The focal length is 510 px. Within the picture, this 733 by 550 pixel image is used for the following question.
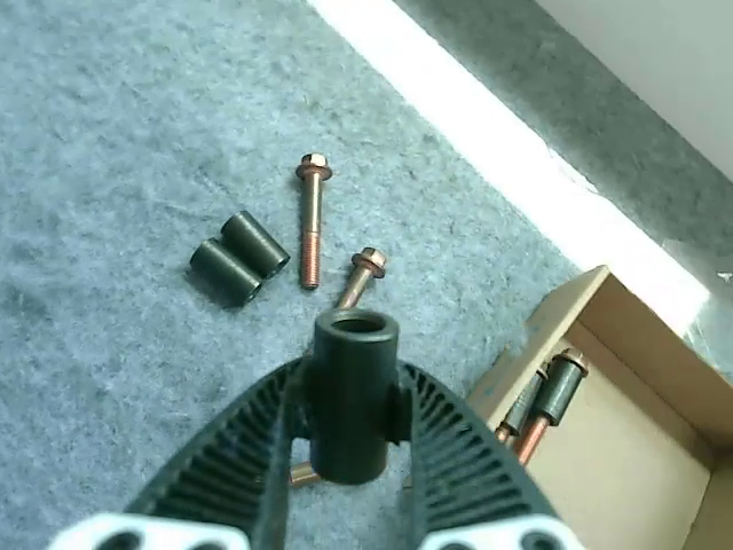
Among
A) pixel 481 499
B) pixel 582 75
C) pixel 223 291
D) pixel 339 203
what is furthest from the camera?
pixel 582 75

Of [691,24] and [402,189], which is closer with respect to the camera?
[402,189]

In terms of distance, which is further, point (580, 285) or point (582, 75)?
point (582, 75)

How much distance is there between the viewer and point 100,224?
0.26 m

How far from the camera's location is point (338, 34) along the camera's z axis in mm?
341

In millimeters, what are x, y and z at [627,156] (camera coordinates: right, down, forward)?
(184, -89, 387)

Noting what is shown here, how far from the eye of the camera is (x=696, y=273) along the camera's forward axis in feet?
1.20

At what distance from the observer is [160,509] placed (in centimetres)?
7.9

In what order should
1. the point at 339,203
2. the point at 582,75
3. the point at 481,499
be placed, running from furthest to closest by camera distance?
the point at 582,75, the point at 339,203, the point at 481,499

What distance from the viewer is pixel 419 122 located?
33.8 cm

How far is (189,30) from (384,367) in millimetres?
277

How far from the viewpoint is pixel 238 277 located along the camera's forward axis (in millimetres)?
252

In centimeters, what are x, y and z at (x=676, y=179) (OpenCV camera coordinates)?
(22.5, -7.3, 39.4)

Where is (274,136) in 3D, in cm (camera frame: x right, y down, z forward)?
(-6.1, -8.1, 30.1)

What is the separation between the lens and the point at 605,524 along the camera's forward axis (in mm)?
280

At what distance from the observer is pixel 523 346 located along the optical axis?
270mm

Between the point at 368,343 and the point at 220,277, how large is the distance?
0.16 m

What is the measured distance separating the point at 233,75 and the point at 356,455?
25.9cm

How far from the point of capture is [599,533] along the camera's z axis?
0.908ft

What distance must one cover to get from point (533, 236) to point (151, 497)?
0.29m

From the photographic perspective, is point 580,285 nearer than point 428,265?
Yes

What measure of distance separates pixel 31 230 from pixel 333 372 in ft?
0.68

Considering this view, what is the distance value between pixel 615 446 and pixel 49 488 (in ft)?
0.93
